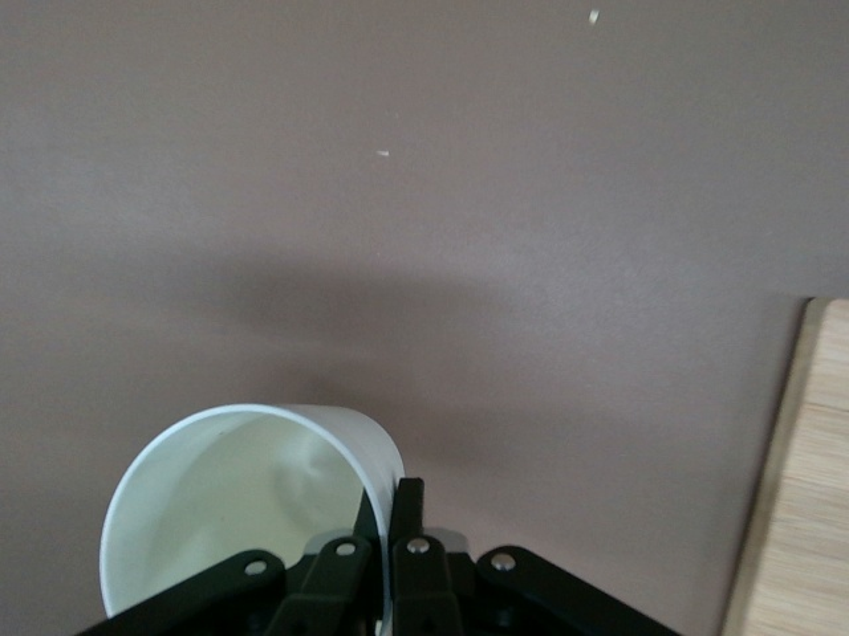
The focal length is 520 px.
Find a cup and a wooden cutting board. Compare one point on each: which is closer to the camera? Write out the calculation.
Cup: pixel (240, 477), depth ≈ 19.4 cm
Wooden cutting board: pixel (791, 588), depth ≈ 25.1 cm
Compare the depths: 19.4 < 25.1
Closer: cup
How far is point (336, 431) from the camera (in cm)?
14.8
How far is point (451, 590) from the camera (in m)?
0.10
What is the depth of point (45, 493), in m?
0.30
